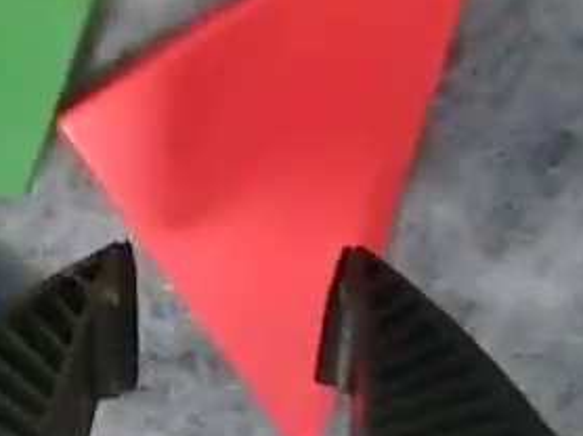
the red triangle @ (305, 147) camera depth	13.1 centimeters
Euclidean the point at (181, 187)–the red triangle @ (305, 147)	1.8 centimeters
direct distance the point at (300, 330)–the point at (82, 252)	3.5 centimeters
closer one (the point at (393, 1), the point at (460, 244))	the point at (393, 1)
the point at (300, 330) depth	14.5 centimeters
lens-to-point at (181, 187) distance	13.2 centimeters
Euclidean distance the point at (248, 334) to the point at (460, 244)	3.4 centimeters
